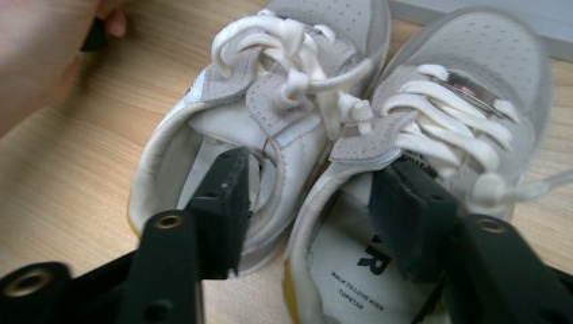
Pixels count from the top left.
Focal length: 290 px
What's the depth to the surface at [250, 95], in metres? 0.101m
Give the 3D distance separating the surface at [442, 62] and the surface at [308, 173]. Report lengths in metres. 0.075m
Which has the larger distance to the camera, the surface at [292, 197] or the surface at [212, 307]? the surface at [212, 307]
Is the surface at [192, 99] at less than 0.2m from the camera? (Y/N) Y
does the surface at [442, 62] sit further than 0.3m away from the lens
(Y/N) N
